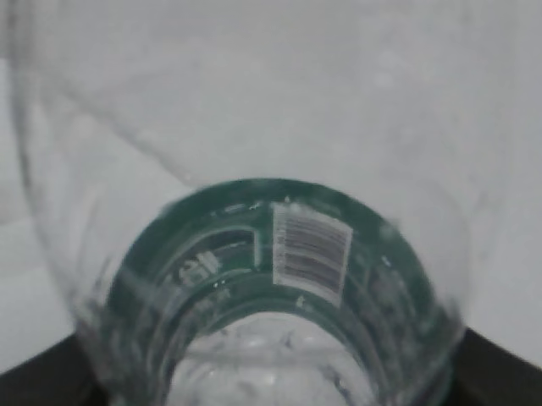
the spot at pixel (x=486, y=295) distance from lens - 37 centimeters.
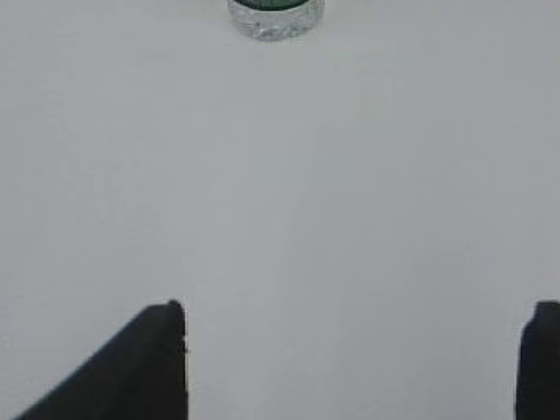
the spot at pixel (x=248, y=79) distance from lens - 47 centimeters.
